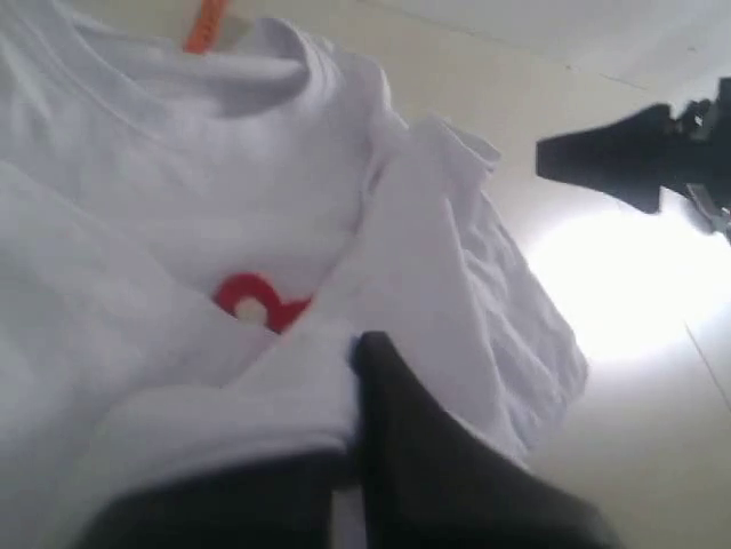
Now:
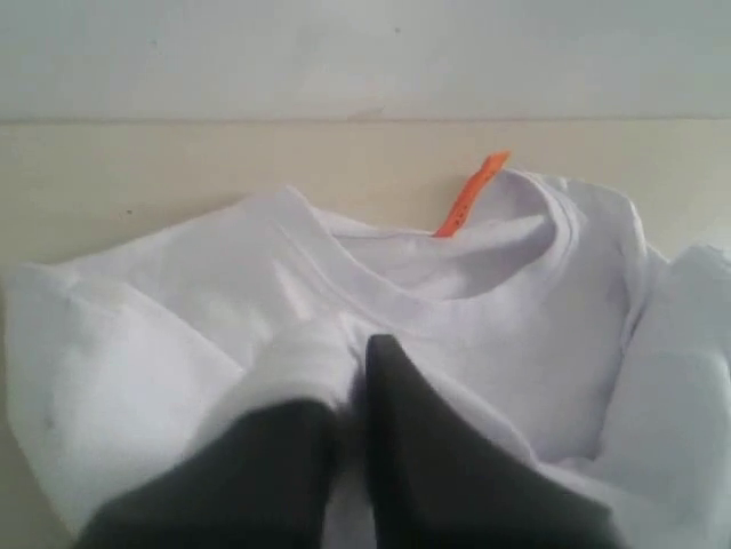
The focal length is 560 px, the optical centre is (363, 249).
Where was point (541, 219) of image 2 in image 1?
[297, 65]
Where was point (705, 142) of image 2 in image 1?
[467, 57]
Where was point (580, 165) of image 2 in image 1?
[353, 44]
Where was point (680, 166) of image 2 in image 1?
[440, 70]
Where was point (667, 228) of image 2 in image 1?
[417, 113]
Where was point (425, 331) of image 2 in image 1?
[169, 137]
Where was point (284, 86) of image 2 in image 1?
out of view
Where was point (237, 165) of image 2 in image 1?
out of view
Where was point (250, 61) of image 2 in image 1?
out of view
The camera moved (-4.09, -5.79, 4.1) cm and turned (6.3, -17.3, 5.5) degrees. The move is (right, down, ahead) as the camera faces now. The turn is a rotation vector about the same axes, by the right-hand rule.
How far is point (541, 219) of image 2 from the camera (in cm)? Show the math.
In image 1: (297, 65)
Lens distortion: small
With the camera's turn undone = (297, 65) rotated by (-6.3, 17.3, -5.5) degrees = (453, 129)
Disparity in y = 129 - 219 = -90 px
Pixels from centre = 129 - 249 = -120 px
Depth = (focal length × move down - pixels from centre × move ahead) / disparity = (560 × (-5.79) - (-120) × 4.1) / (-90) = (-3242.4 - (-492)) / (-90) = -2750.4 / (-90) = 30.6 cm
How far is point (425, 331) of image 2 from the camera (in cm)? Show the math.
In image 1: (169, 137)
Lens distortion: small
With the camera's turn undone = (169, 137) rotated by (-6.3, 17.3, -5.5) degrees = (340, 215)
Disparity in y = 215 - 331 = -116 px
Pixels from centre = 215 - 249 = -34 px
Depth = (focal length × move down - pixels from centre × move ahead) / disparity = (560 × (-5.79) - (-34) × 4.1) / (-116) = (-3242.4 - (-139.4)) / (-116) = -3103 / (-116) = 26.8 cm
